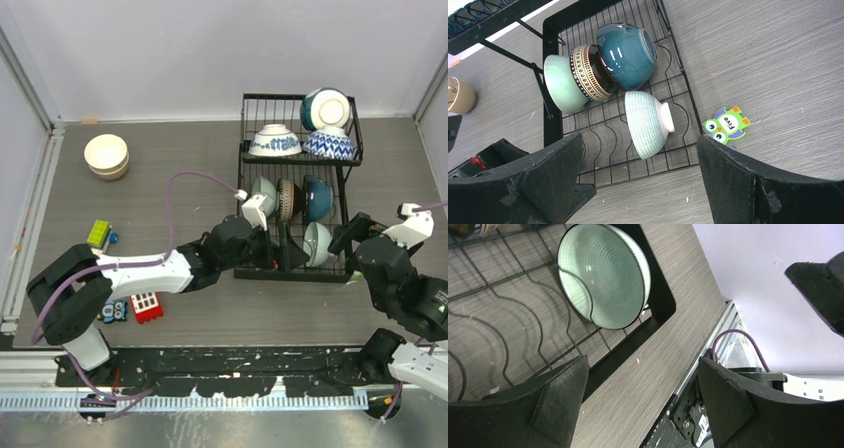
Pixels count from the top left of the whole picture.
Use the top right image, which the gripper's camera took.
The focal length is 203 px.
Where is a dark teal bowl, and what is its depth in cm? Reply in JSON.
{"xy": [627, 49], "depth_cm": 30.9}
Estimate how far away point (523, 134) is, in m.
0.50
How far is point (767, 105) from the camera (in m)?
0.33
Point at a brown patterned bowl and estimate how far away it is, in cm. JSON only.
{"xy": [590, 72], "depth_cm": 33.5}
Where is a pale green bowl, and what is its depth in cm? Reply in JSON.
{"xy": [562, 84], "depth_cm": 35.1}
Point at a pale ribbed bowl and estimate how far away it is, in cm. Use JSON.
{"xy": [649, 124], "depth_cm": 27.6}
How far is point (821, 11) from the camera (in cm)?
33.2
